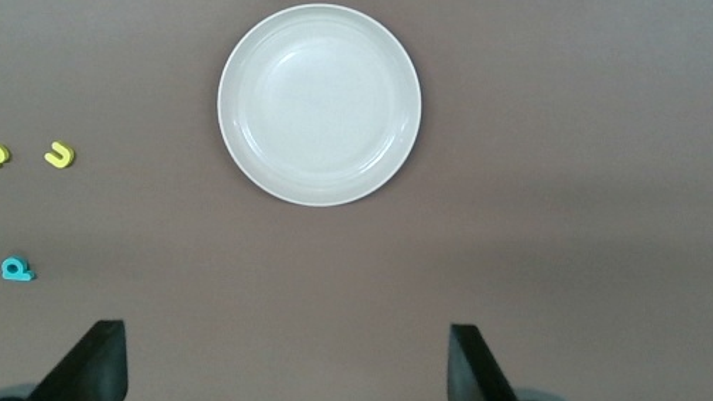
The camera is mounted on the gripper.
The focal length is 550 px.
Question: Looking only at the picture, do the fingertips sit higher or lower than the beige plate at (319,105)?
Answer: lower

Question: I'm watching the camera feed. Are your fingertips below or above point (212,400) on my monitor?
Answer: above

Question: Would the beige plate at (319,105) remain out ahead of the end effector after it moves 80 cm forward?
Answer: no

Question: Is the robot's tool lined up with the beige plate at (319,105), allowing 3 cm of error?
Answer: no

